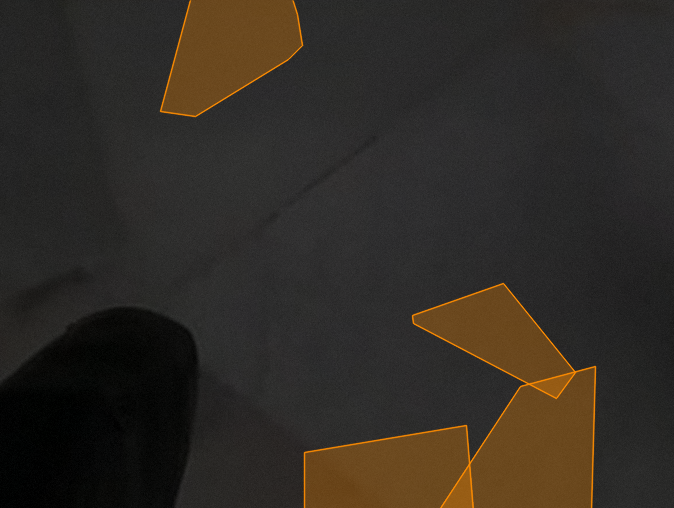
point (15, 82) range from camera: 27.9 inches
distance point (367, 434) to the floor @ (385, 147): 7.9 inches
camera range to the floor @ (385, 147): 25.4 inches
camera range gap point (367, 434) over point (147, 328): 22.5 inches
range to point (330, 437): 26.5 inches
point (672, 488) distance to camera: 24.2 inches
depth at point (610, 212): 24.1 inches
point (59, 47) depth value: 27.4 inches
